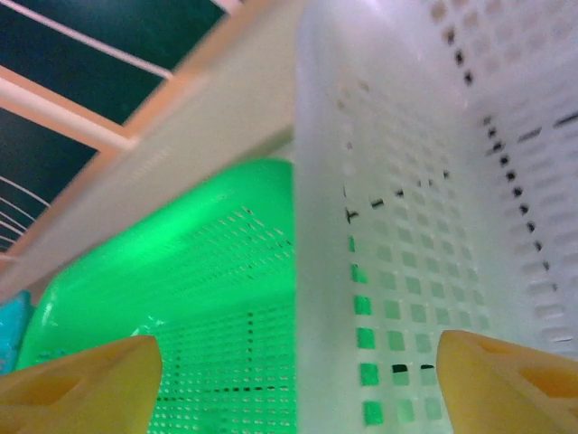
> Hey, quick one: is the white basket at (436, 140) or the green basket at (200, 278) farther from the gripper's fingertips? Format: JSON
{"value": "green basket"}
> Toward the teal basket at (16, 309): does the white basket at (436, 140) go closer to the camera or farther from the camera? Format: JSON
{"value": "farther"}
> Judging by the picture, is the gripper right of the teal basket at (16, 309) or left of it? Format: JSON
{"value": "right"}
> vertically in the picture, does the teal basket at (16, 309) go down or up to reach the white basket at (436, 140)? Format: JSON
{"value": "up"}
